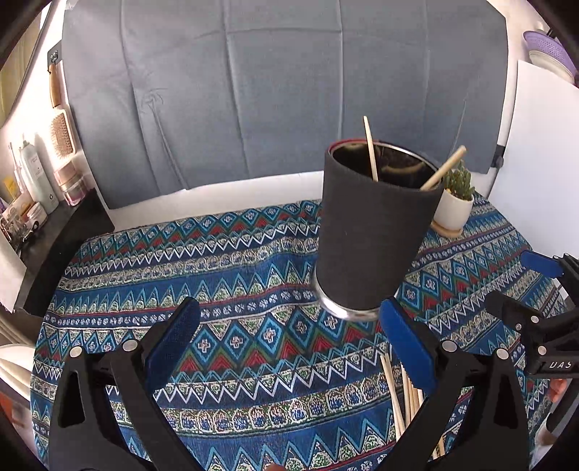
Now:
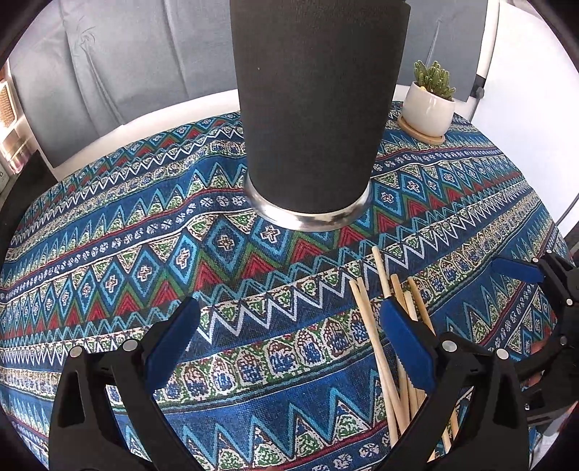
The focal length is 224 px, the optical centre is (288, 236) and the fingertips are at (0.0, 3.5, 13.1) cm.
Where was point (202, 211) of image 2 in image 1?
[283, 302]
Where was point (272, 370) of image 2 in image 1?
[329, 408]
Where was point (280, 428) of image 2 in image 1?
[331, 442]
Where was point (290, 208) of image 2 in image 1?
[344, 305]
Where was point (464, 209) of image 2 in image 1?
[467, 298]
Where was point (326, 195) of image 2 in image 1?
[370, 300]
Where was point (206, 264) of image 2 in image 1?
[289, 342]
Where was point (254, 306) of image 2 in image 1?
[320, 370]
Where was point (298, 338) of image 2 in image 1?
[346, 389]
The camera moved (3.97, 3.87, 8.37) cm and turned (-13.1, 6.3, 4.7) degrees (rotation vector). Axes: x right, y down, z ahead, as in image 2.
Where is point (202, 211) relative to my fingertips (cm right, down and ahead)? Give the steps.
In image 1: (283, 302)
Lens distortion: too large to triangulate
Depth by eye ≈ 16.9 cm
Right of the camera ≈ -6.9 cm
Down from the camera ≈ -2.0 cm
From the fingertips = (right, down, depth) - fingertips = (-6.9, -2.0, 16.9) - (0.0, 3.5, 13.1) = (-6.9, -5.5, 3.8) cm
Between the fingers? no
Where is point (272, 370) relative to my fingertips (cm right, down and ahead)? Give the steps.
In image 1: (329, 408)
Lens distortion: too large to triangulate
Depth by eye ≈ 11.3 cm
Right of the camera ≈ -0.9 cm
Down from the camera ≈ 7.8 cm
From the fingertips = (right, down, depth) - fingertips = (-0.9, 7.8, 11.3) - (0.0, 3.5, 13.1) = (-0.9, 4.3, -1.8) cm
Between the fingers? no
